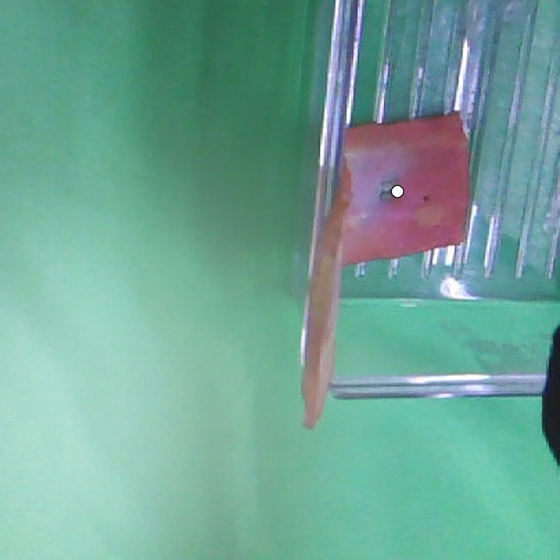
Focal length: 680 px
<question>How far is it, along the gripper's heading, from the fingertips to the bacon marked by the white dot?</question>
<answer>97 millimetres</answer>
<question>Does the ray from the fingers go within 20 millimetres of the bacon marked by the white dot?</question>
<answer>nope</answer>
